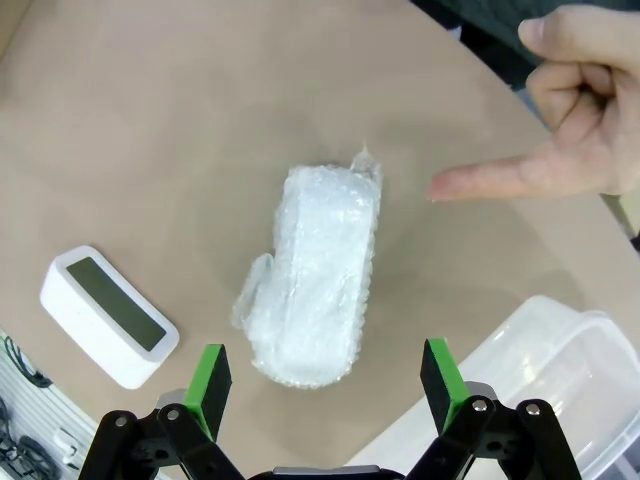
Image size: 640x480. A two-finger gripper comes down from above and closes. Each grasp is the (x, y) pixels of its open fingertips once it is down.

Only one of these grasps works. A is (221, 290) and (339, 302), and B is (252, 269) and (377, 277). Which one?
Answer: B

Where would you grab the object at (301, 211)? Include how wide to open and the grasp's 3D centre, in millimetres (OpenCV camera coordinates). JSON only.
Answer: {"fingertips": [[251, 270], [376, 284]], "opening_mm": 90, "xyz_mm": [-5, 21, 259]}

